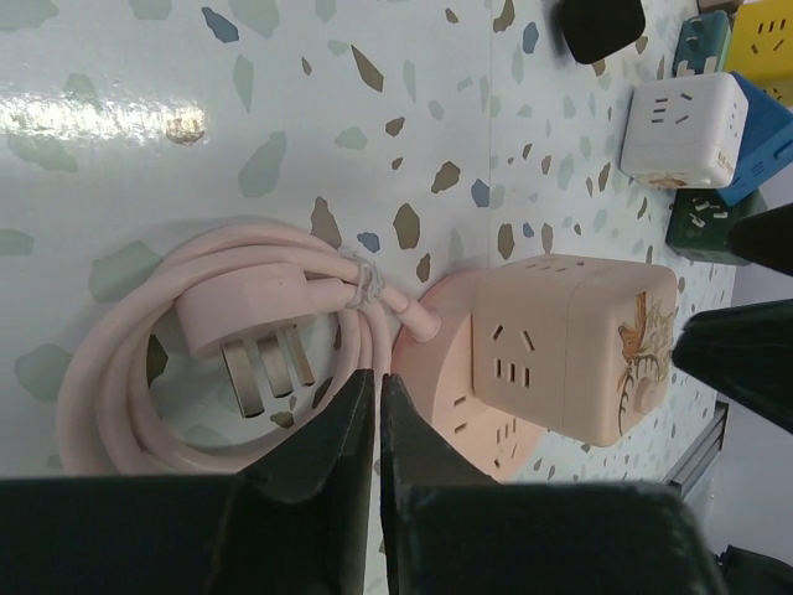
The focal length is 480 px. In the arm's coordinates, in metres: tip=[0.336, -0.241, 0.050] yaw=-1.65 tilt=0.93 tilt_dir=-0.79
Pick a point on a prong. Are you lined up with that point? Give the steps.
Prong: at (236, 356)
Spot straight below the gripper: (308, 352)
Offset right in the image ≈ -0.037 m
Offset up in the image ≈ 0.011 m
Image right, in the arm's axes = (cos(yaw), sin(yaw)) = (cos(-1.65), sin(-1.65)) = (-0.079, -0.997)
Image up, in the arm's axes = (-sin(yaw), cos(yaw)) = (0.997, -0.079)
Move = offset right × image right + offset up × image up = -0.037 × (-0.079, -0.997) + 0.011 × (0.997, -0.079) = (0.014, 0.036) m
Goal = tip + move = (0.336, -0.241) + (0.014, 0.036) = (0.350, -0.205) m
Length of the move = √(0.014² + 0.036²) = 0.039 m
Lined up (within 0.02 m)? 0.039 ≥ 0.02, so no
